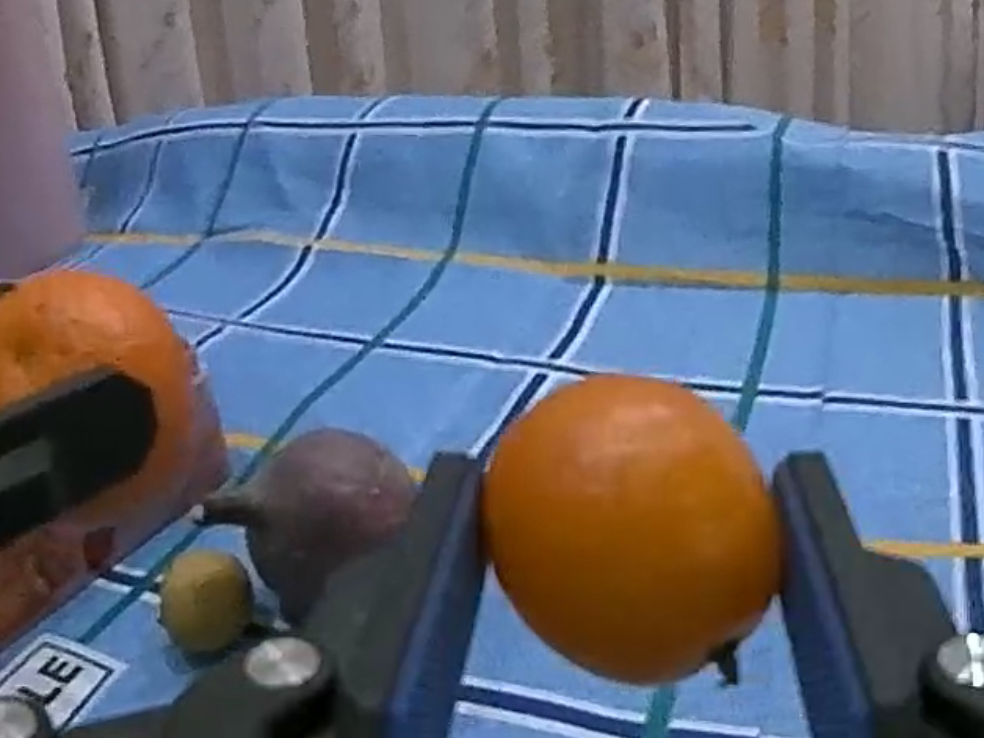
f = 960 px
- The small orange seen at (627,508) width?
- Around 34 mm across.
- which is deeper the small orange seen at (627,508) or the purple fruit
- The purple fruit is the farther one.
